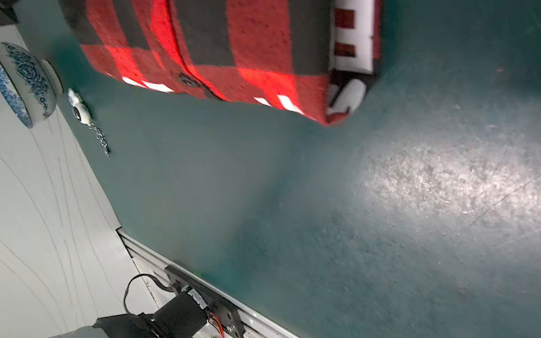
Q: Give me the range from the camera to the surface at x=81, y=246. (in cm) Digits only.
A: 71.4
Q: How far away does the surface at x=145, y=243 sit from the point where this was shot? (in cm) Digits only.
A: 63.6
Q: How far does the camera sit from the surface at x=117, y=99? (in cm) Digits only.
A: 42.4
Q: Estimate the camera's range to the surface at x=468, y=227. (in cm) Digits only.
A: 14.6
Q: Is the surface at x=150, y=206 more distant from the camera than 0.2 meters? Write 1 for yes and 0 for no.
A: 1
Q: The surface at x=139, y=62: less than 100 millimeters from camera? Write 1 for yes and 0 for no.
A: 0
